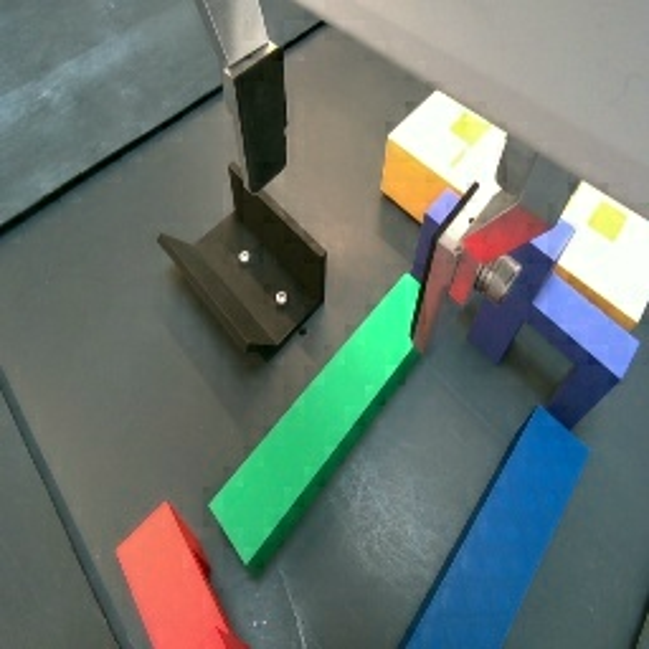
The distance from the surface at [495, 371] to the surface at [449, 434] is 6.2cm.
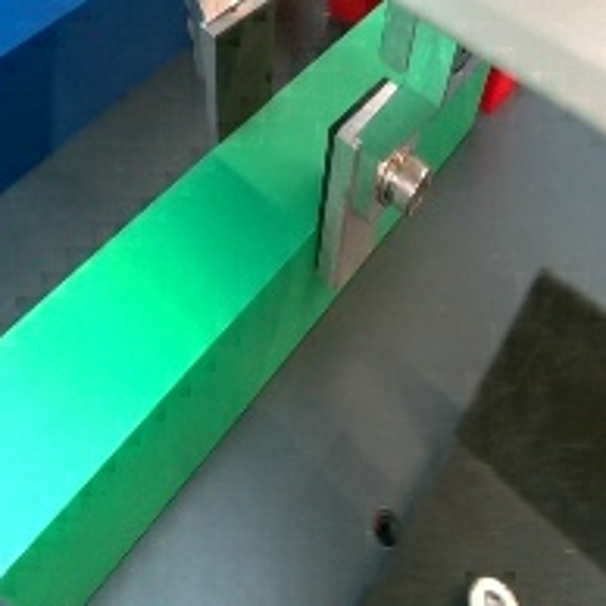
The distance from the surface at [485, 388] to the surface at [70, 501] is 10.3cm.
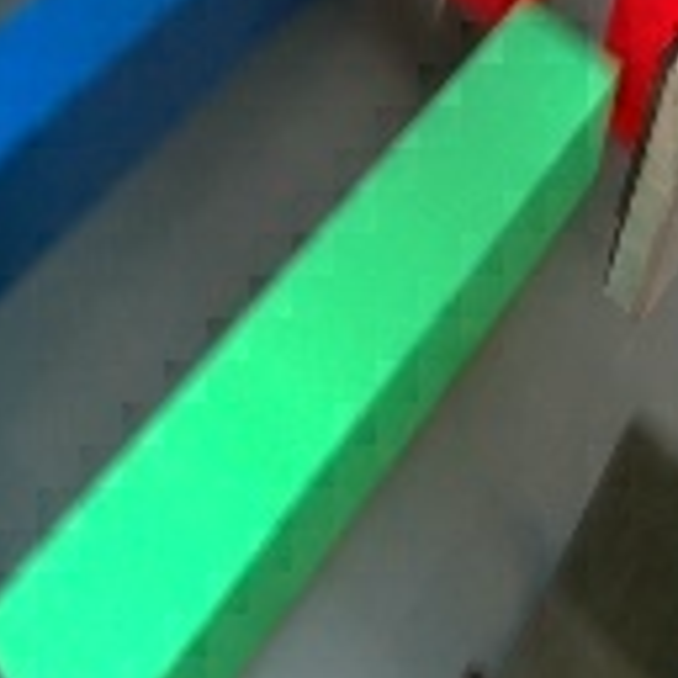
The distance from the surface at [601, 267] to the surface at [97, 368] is 15.7cm.
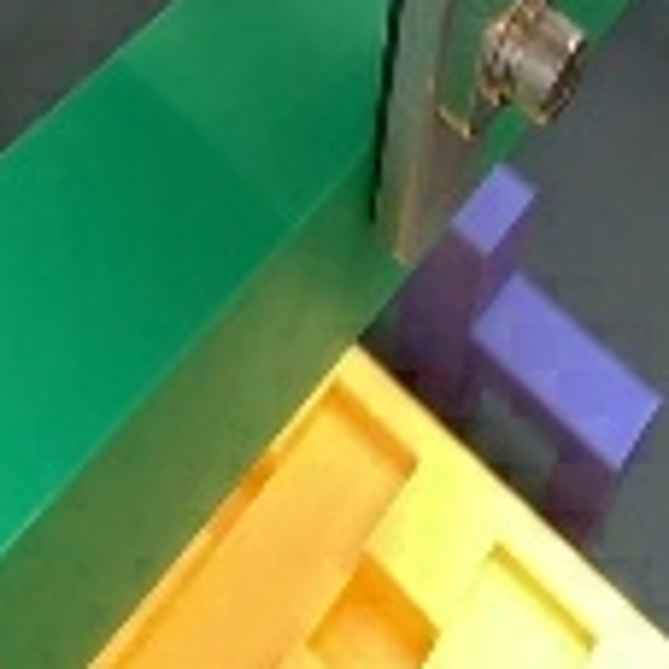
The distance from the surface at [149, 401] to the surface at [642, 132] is 43.0cm.
